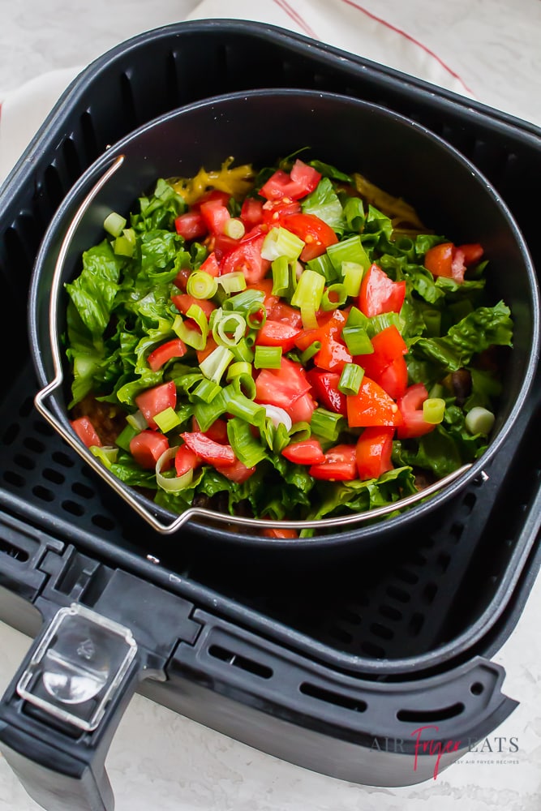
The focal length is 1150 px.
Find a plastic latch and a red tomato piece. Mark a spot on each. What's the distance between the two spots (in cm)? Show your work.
Plastic latch: pixel (78, 667), depth ≈ 34.6 cm
Red tomato piece: pixel (413, 413), depth ≈ 42.7 cm
Offset across the image ≈ 13.4 cm
Depth offset = 42.7 − 34.6 = 8.1 cm
Distance = √(offset across the image² + depth offset²) = √(13.4² + 8.1²) = 15.7 cm
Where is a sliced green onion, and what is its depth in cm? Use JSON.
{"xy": [308, 297], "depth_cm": 43.2}
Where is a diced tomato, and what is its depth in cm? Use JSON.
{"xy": [291, 182], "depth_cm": 46.3}
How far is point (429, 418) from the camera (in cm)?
42.1
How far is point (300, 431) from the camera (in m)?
0.418
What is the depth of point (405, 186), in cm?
46.6
